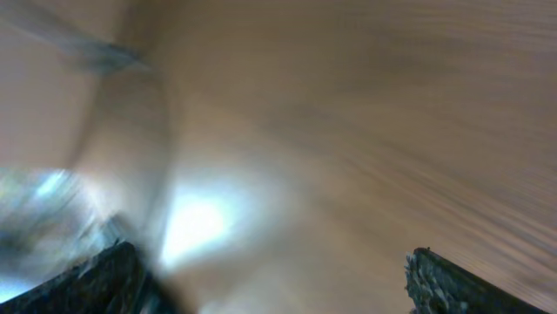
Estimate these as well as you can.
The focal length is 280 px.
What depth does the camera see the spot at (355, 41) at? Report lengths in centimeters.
It's roughly 34.0 cm from the lens.
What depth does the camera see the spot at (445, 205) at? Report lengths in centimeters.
It's roughly 25.9 cm from the lens.
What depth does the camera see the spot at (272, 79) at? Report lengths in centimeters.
It's roughly 40.7 cm from the lens.
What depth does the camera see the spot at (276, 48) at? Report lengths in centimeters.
It's roughly 41.2 cm from the lens.
